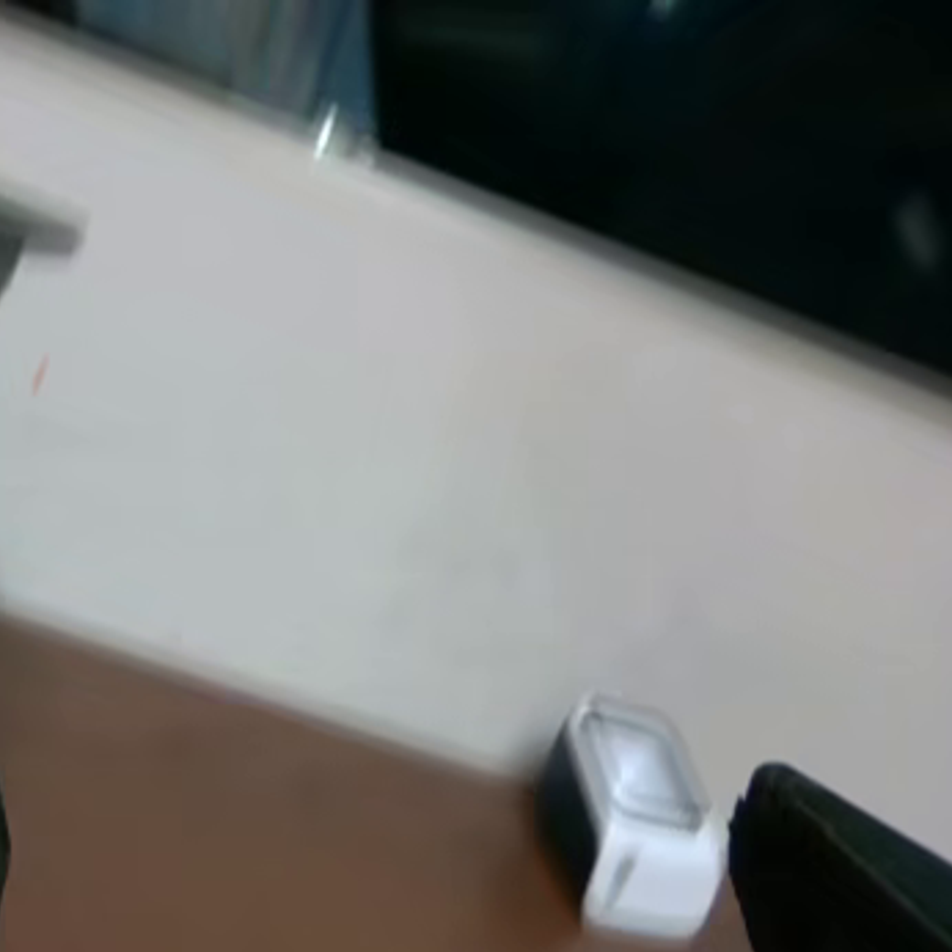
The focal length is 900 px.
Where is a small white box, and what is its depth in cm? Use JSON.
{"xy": [628, 826], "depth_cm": 53.1}
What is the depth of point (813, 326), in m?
0.636
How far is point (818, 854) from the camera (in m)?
0.079
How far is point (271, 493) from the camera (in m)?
0.622
